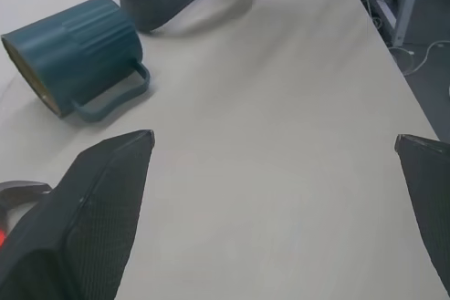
1. The camera defines the axes x right, y down, z forward. What's the position of the mug relative to it in mm?
(-146, -55, 292)
2. What is the position of the handle expressed in the camera frame? Axes: x right, y down, z forward. Answer in mm.
(-144, -6, 317)
